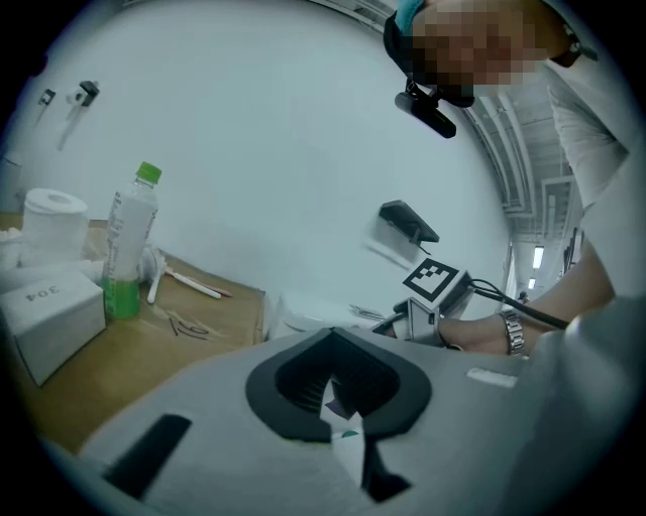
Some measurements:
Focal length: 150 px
Input: Distance of the surface at [206, 142] relative to the plain pale wall located at [263, 122]? (Unit: cm)
Output: 18.7
Input: depth from camera for the plain pale wall located at [263, 122]
(Unit: cm)
Output: 36.9
Input: How far is the surface at [194, 234] away from the surface at [321, 200]? (Unit: cm)
Output: 38.8
Input: More than 78 centimetres between the camera and the surface at [322, 170]? (Y/N)
Output: N
Input: what's the real distance the surface at [349, 215] to the surface at [322, 170]
(Unit: cm)
Output: 17.1
Input: distance camera the surface at [194, 234]
(Unit: cm)
Output: 34.1
Input: Estimate depth: the surface at [206, 142]. (Unit: cm)
Output: 31.8
Input: Please tell me whether the surface at [400, 241] or the surface at [324, 230] is farther from the camera.
Output: surface at [400, 241]
